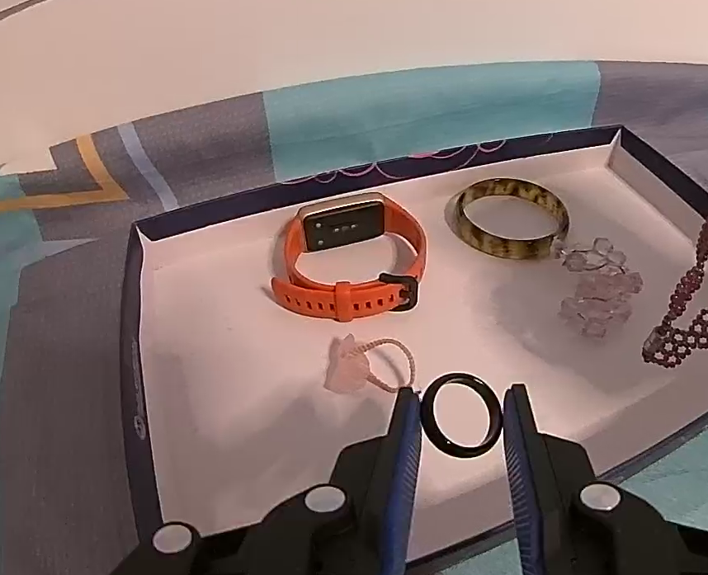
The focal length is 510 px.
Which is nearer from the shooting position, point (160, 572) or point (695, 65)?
point (160, 572)

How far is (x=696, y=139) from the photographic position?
0.338 metres

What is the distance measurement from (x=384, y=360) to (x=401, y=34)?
0.221 meters

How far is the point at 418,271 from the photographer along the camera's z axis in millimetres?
219

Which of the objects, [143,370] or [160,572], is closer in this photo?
[160,572]

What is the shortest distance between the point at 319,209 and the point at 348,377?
0.280 feet

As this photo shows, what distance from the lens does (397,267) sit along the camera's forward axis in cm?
24.3

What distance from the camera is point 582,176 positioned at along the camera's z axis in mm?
294

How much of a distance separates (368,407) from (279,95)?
20.5 cm

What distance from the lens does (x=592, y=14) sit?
320 millimetres

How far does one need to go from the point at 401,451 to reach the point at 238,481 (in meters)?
0.099

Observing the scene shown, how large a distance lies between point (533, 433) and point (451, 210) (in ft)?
0.623

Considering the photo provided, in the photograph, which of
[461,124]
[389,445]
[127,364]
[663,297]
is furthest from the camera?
[461,124]

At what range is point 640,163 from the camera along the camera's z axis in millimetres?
275

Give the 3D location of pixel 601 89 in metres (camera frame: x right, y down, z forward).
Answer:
(0.191, -0.159, 0.345)

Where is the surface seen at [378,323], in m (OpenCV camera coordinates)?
(0.010, 0.016, 0.219)

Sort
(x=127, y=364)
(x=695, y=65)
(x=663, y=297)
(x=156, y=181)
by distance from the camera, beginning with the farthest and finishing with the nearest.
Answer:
(x=695, y=65), (x=156, y=181), (x=663, y=297), (x=127, y=364)

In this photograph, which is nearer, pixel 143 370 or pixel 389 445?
pixel 389 445

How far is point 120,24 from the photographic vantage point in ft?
0.826

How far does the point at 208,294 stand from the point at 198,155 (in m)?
0.108

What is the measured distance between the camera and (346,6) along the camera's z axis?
0.284 metres

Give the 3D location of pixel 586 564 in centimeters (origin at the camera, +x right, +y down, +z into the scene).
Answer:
(3.3, 4.3, 6.3)

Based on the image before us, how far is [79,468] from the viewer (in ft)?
0.576
